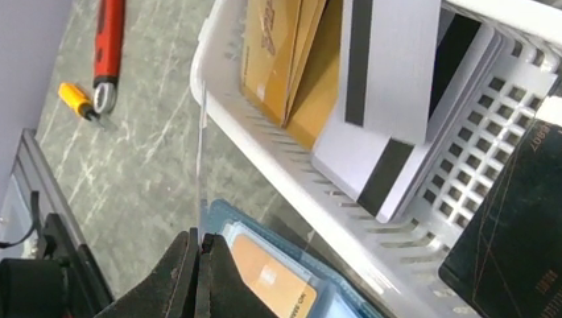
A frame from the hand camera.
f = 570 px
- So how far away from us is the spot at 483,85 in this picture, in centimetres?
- ~23.3 centimetres
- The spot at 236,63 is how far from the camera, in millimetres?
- ~341 millimetres
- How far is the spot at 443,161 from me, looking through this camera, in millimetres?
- ~244 millimetres
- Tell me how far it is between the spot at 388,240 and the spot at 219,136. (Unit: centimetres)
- ~17.6 centimetres
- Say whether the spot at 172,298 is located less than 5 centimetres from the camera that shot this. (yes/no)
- no
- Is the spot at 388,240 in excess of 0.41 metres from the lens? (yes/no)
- no
